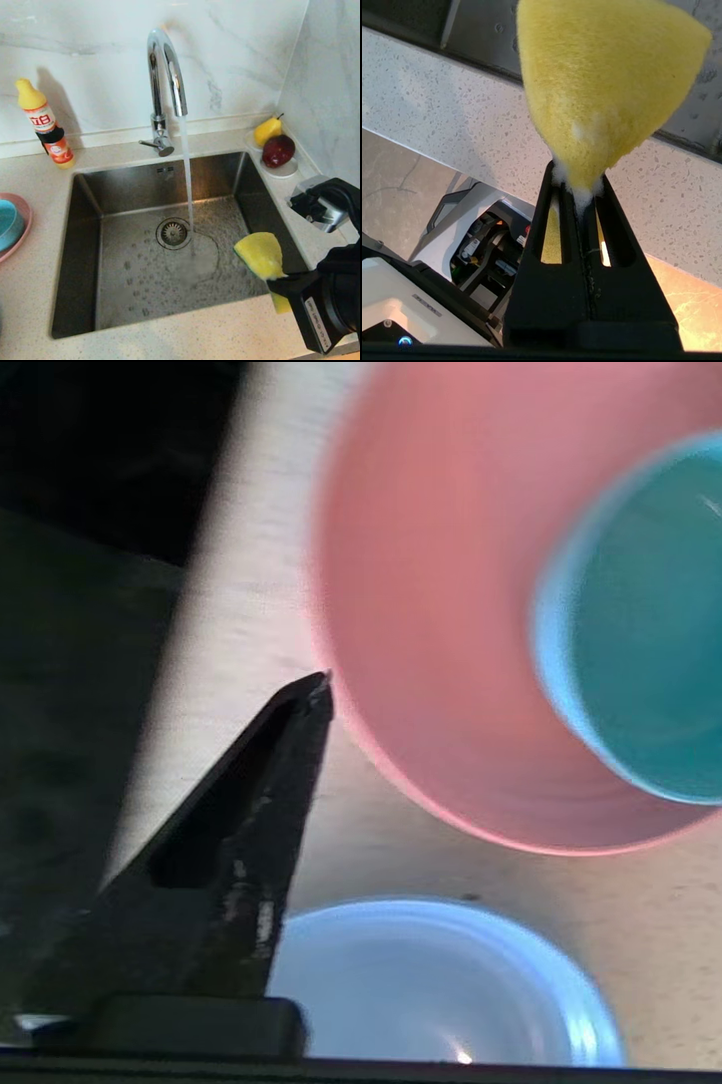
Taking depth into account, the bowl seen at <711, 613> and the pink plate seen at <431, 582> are 11 cm apart.
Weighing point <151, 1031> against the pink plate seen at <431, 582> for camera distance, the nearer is point <151, 1031>.
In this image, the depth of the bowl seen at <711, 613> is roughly 23 cm.
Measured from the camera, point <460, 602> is 23 cm away.
